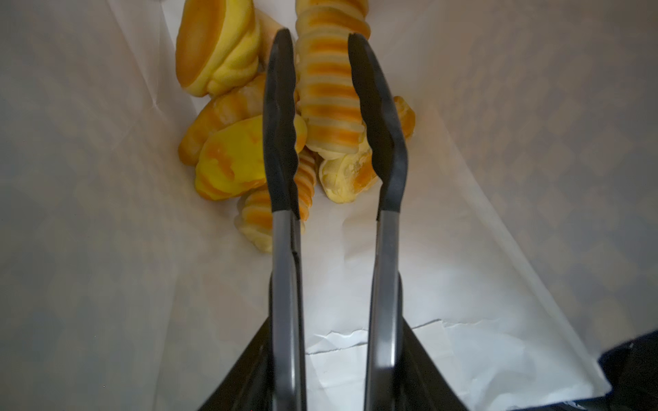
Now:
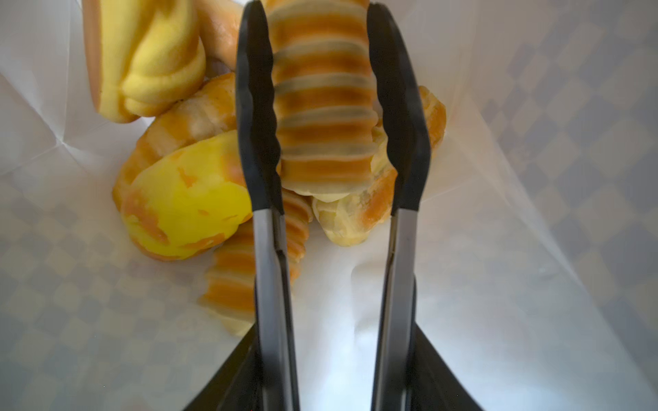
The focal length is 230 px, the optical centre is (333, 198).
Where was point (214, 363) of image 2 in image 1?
[246, 292]
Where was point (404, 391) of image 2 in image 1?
on the gripper
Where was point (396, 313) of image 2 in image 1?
moved
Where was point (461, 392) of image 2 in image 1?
on the gripper
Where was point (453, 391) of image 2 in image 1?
on the gripper
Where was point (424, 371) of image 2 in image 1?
on the gripper
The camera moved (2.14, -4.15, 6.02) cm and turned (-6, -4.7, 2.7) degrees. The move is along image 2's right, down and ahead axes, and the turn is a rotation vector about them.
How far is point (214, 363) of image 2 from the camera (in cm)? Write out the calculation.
In image 1: (246, 292)
Lens distortion: small, but non-square pixels can throw off triangulation
Estimated depth ~ 14.5 cm
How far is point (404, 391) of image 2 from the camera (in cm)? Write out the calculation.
In image 1: it moves with the camera, so can't triangulate
Estimated depth ~ 7.4 cm
